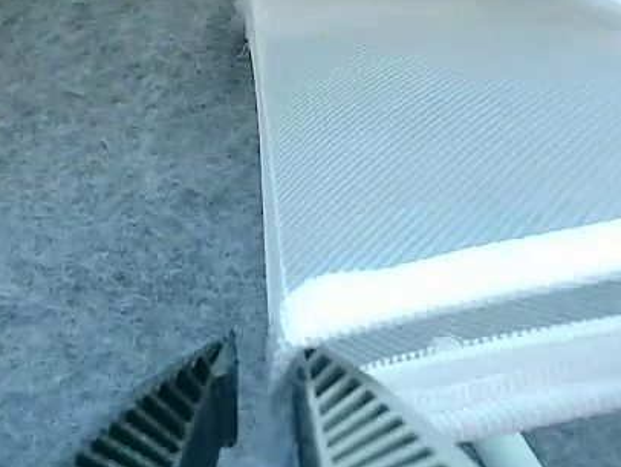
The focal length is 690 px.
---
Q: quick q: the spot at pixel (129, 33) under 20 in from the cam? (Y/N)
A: Y
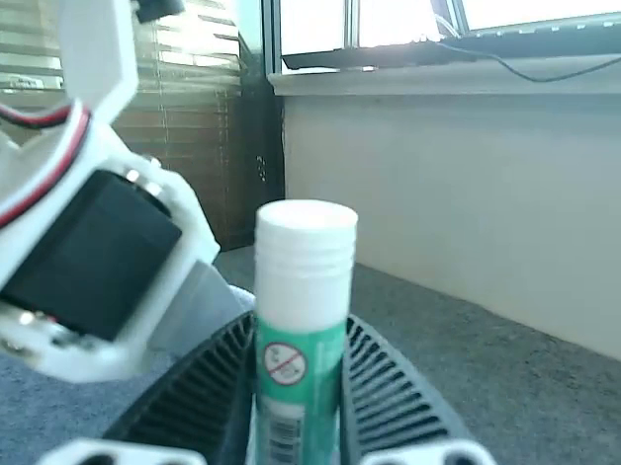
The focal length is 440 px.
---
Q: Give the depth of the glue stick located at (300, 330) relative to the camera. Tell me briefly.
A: Looks like 3.9 in.
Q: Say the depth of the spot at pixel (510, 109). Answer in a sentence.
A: The depth is 17.9 in.
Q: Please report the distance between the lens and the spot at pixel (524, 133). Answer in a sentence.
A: The camera is 17.6 in from the spot at pixel (524, 133).
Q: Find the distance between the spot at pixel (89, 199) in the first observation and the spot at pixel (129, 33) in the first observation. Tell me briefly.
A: Somewhere around 3.8 in.
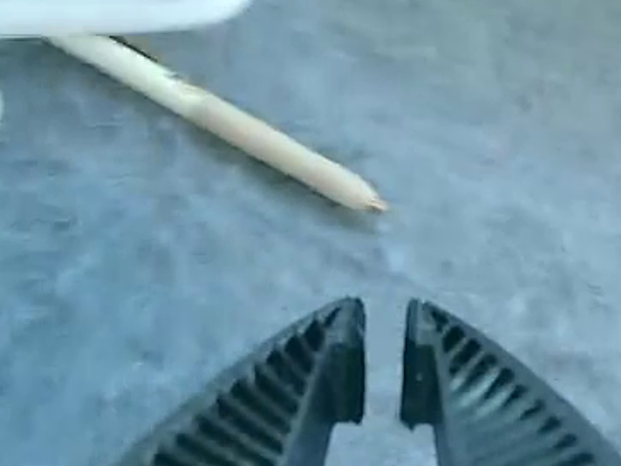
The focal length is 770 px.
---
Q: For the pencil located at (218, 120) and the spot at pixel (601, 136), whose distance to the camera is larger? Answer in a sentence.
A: The spot at pixel (601, 136) is further away.
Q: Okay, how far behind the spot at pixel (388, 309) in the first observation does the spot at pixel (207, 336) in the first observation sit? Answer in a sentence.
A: The spot at pixel (207, 336) in the first observation is 3.4 in farther back.
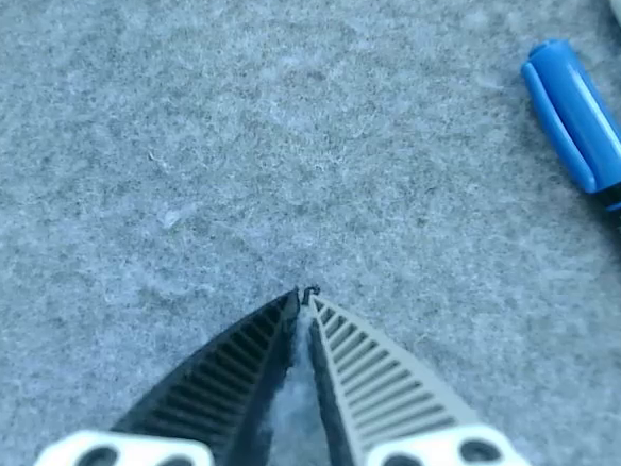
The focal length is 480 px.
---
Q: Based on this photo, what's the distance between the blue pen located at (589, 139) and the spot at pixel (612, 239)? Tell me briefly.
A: About 1.1 in.
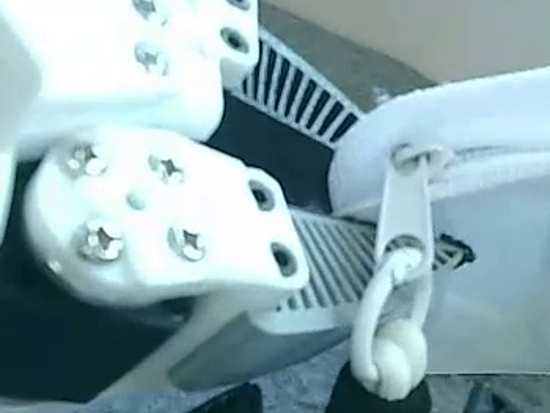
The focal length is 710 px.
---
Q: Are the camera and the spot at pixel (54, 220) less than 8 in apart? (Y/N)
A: Y
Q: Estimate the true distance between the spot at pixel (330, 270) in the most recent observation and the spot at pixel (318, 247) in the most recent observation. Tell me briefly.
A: Close to 0.2 in.
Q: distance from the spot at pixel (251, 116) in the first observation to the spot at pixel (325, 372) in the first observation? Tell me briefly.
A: approx 6.8 in
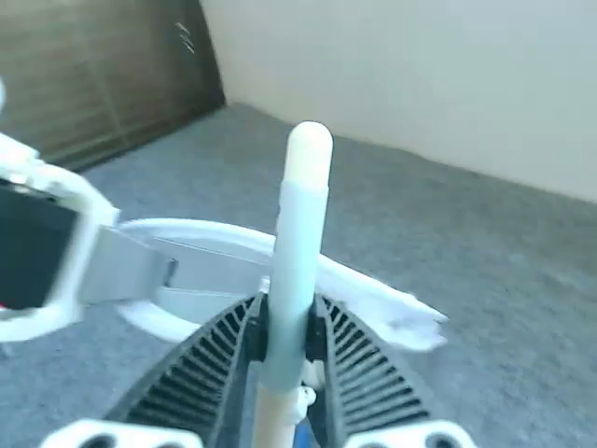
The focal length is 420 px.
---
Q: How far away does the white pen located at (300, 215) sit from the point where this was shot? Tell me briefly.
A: 4.5 in.
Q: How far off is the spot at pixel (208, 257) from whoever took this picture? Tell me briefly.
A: Roughly 7.0 in.
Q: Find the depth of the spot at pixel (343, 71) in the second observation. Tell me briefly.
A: Maybe 24.2 in.
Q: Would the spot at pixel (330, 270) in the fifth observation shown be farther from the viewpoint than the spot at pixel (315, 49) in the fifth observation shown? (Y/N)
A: N
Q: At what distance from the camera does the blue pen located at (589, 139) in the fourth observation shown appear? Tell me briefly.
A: About 4.9 in from the camera.
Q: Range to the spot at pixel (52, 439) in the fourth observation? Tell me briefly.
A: Approximately 6.0 in.
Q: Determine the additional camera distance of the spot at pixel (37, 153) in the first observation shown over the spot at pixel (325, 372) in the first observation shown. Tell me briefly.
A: Around 5.6 in, I think.
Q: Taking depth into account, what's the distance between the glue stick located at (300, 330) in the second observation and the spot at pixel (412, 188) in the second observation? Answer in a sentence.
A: The distance is about 19.8 in.
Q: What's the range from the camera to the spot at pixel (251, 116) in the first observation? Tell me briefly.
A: About 10.7 in from the camera.
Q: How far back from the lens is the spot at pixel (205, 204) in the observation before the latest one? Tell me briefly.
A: Roughly 4.3 in.
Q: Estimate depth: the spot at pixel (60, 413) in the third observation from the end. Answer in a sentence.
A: It's 6.0 in away.
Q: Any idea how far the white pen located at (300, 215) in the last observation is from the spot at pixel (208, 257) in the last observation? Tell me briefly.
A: About 3.0 in.
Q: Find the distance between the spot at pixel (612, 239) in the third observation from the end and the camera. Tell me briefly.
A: 5.0 in.
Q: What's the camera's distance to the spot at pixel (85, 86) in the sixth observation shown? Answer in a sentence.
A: I'd estimate 25.2 in.
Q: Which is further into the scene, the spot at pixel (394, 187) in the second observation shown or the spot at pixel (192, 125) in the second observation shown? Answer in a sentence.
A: That's the spot at pixel (192, 125) in the second observation shown.
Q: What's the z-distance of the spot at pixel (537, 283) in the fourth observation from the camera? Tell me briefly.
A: Depth: 5.1 in.
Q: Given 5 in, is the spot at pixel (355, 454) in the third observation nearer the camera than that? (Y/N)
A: N
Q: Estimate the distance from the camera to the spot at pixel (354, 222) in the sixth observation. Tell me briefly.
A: Looks like 17.3 in.
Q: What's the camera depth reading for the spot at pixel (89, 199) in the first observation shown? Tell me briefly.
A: 9.7 in.
